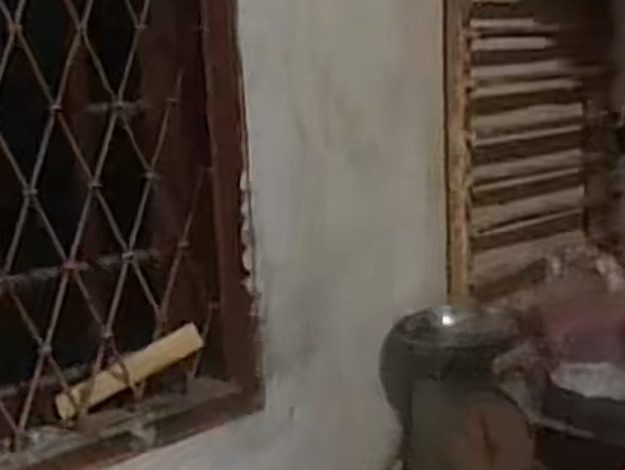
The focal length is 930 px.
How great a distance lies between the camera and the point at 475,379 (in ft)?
5.821

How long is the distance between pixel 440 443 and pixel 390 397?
0.447 ft

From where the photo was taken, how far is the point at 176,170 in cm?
149.2

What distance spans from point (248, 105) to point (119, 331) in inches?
16.78

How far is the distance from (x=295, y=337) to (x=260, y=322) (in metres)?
0.099

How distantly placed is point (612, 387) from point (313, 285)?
686 mm

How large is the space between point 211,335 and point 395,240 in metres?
0.482

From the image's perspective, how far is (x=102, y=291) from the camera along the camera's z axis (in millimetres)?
1417

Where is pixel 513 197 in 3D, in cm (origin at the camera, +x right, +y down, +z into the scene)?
(44.7, -8.4, 216.3)

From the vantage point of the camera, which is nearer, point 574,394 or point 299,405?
point 299,405

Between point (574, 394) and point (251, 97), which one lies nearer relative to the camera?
point (251, 97)

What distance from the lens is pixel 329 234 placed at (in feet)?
5.569

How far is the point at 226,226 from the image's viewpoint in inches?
60.83

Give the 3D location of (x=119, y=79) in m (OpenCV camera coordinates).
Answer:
(-0.298, -0.240, 1.411)

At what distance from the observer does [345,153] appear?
1.704m

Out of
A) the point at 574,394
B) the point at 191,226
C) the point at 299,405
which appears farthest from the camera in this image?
the point at 574,394

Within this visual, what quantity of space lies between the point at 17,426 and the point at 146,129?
49.3 cm

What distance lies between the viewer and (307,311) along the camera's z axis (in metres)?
1.674

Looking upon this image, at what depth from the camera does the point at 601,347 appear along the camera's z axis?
1974mm

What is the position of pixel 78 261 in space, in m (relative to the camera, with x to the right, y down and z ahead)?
(-0.354, 0.040, 1.381)

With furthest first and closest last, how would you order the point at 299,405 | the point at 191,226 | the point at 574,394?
the point at 574,394, the point at 299,405, the point at 191,226

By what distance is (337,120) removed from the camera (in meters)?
1.682

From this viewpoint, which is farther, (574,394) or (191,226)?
(574,394)
